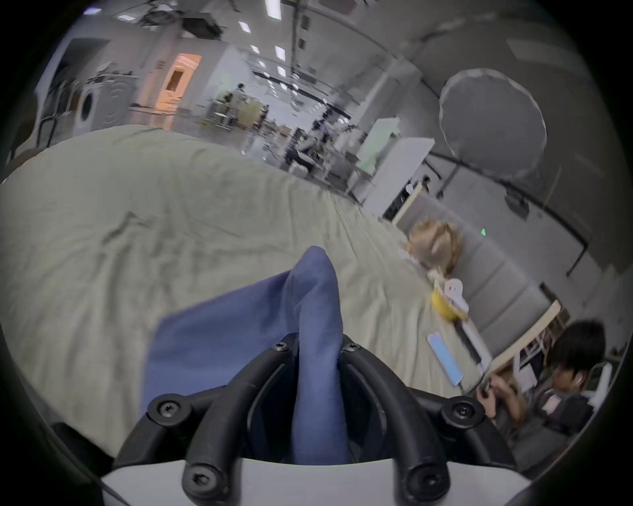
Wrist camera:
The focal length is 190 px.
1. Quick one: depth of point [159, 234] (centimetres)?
23.2 centimetres from the camera.
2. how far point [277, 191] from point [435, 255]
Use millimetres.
The distance is about 764 millimetres.
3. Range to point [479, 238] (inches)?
Roughly 28.2 inches from the viewpoint.
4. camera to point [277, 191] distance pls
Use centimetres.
Depth: 63.8 centimetres.
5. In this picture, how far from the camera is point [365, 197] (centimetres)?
Its depth is about 370.4 centimetres.
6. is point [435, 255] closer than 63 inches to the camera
yes
